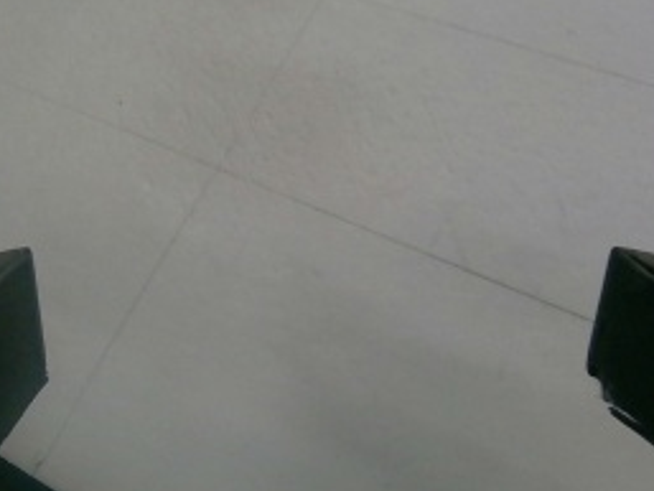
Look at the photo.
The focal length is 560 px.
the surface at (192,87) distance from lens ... 20.3 centimetres
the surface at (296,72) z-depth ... 20.6 centimetres
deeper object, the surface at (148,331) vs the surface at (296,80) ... the surface at (296,80)
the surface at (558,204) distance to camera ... 18.8 centimetres
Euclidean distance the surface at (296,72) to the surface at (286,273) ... 8.0 centimetres
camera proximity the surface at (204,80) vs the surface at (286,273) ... the surface at (286,273)
